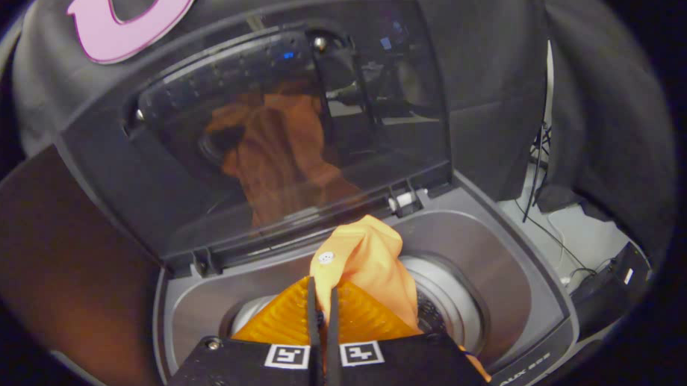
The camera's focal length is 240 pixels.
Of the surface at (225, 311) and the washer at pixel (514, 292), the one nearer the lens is the washer at pixel (514, 292).
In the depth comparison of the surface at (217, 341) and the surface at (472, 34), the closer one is the surface at (217, 341).
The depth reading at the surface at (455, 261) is 24.5 cm.
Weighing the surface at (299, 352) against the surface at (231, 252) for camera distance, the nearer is the surface at (299, 352).
